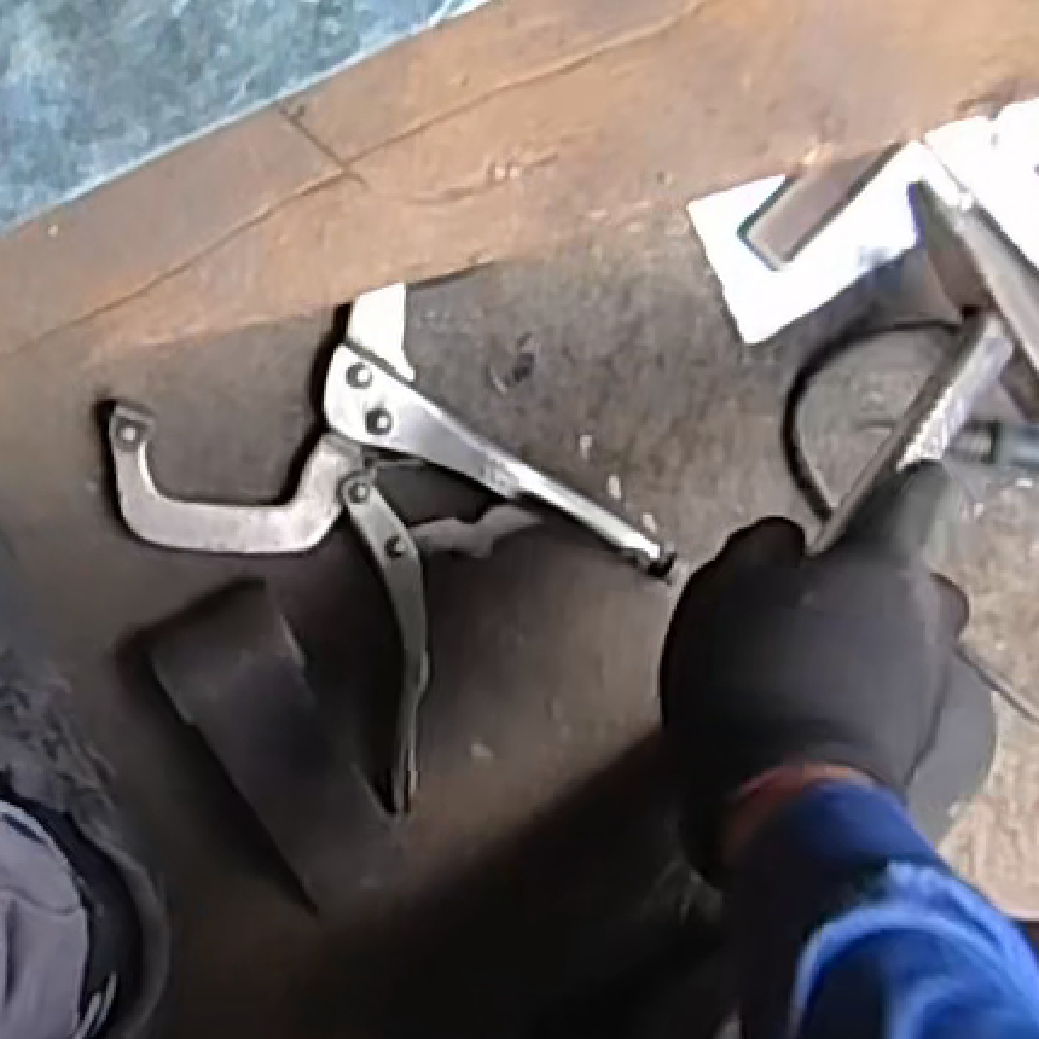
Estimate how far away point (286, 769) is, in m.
0.65
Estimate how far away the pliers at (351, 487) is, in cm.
66.5
